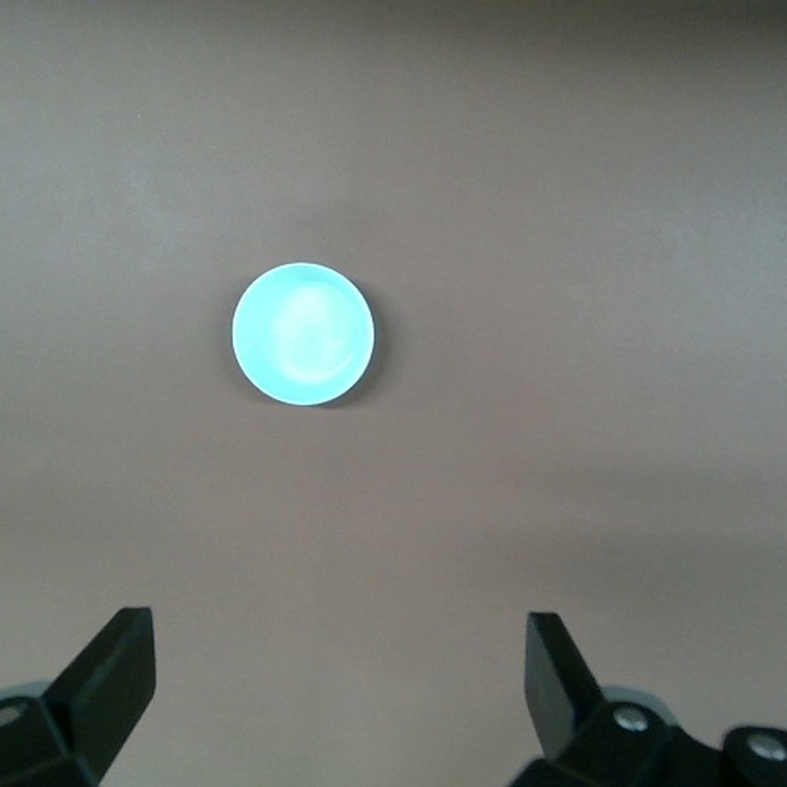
lateral correction for the blue bowl at (302, 318): left
Up/down to aim the jaws at the blue bowl at (302, 318) (camera frame): up
the blue bowl at (302, 318) depth along approach from the gripper tips (inches): 17
